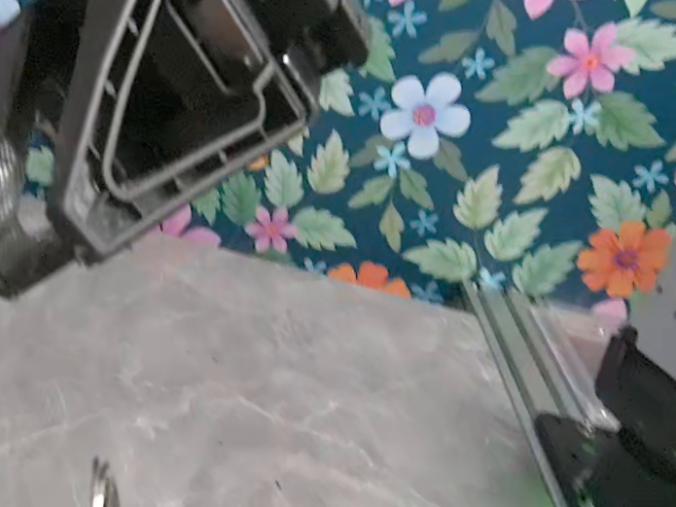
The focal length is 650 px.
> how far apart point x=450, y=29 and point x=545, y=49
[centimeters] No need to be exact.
The distance is about 9 cm.
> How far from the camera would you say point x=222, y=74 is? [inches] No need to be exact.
Around 6 in.
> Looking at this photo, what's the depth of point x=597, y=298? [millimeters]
That's 906 mm.
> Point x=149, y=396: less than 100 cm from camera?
yes
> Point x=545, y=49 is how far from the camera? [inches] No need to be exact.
30 in or so.
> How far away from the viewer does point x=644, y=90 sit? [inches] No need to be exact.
I'd say 31 in.
